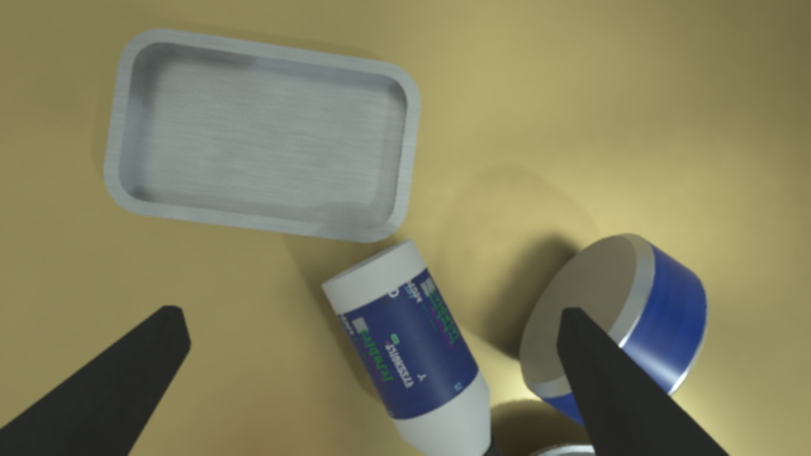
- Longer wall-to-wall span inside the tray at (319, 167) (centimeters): 13.2
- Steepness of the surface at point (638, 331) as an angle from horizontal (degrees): 3
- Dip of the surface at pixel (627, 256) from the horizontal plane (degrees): 90
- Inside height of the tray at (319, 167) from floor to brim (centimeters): 1.3
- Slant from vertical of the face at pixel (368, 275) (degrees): 86
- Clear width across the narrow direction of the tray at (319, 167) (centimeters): 7.6
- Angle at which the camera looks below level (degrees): 86
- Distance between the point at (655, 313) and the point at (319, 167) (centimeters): 16.5
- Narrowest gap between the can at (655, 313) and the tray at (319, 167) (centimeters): 8.4
